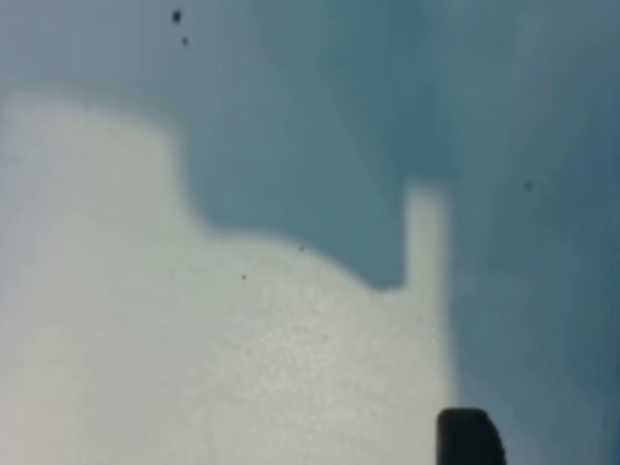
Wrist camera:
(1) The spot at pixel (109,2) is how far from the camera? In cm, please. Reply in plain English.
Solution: 11.4 centimeters from the camera.
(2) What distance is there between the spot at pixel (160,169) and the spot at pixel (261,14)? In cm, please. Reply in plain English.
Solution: That's roughly 3.0 centimeters.
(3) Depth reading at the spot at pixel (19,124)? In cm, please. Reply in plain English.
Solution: That's 11.9 centimeters.
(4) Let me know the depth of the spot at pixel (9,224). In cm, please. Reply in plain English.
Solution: Maybe 12.4 centimeters.
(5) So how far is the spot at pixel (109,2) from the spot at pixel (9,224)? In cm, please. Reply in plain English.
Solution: roughly 4.0 centimeters
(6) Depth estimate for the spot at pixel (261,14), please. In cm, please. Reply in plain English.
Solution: Roughly 11.6 centimeters.
